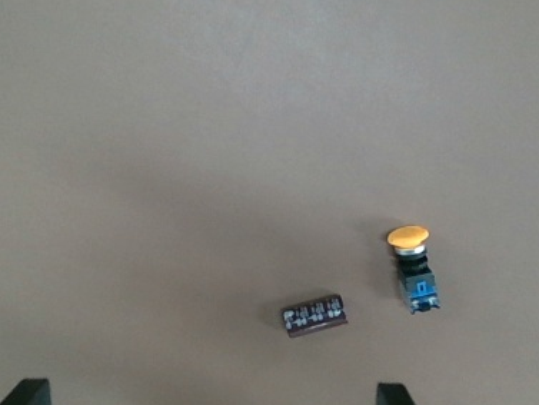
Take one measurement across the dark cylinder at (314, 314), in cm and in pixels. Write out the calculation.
Physical size ≈ 6.2 cm
Edges: (284, 323), (343, 307)
Size in pixels = √((343 − 284)² + (323 − 307)²) = 61 px
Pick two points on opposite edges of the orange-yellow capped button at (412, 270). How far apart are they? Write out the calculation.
Physical size ≈ 8.2 cm
Edges: (406, 227), (419, 310)
Size in pixels = √((419 − 406)² + (310 − 227)²) = 84 px
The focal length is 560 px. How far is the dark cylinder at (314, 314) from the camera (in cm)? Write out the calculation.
Depth = focal length × physical size ÷ size in pixels = 560 × 6.2 ÷ 61 = 56.9 cm
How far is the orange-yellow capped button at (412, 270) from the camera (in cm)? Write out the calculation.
Depth = focal length × physical size ÷ size in pixels = 560 × 8.2 ÷ 84 = 54.7 cm
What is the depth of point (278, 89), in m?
0.543
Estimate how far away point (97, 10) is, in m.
0.537
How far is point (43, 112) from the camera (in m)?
0.554
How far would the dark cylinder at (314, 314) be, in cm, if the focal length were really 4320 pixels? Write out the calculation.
Depth = focal length × physical size ÷ size in pixels = 4320 × 6.2 ÷ 61 = 439.1 cm
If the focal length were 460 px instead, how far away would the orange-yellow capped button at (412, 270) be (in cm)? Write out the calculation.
Depth = focal length × physical size ÷ size in pixels = 460 × 8.2 ÷ 84 = 44.9 cm
